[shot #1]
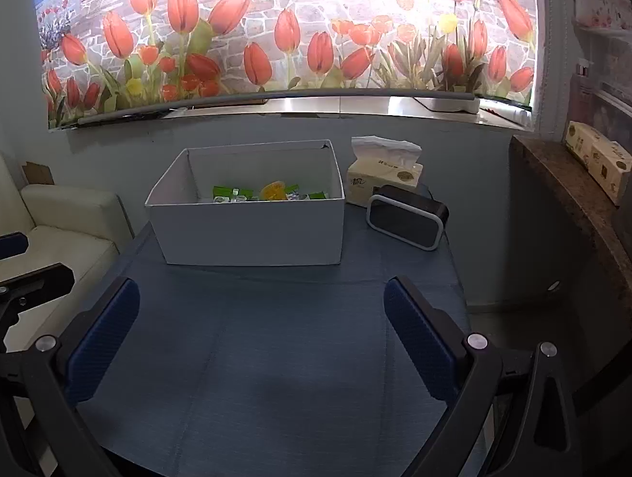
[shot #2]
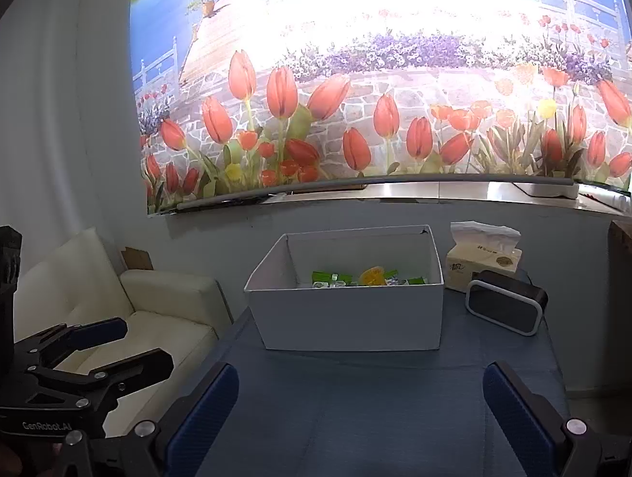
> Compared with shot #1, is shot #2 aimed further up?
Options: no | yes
yes
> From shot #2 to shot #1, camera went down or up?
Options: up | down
down
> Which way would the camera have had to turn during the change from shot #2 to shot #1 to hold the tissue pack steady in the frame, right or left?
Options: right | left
left
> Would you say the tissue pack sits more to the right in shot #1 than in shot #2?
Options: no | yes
no
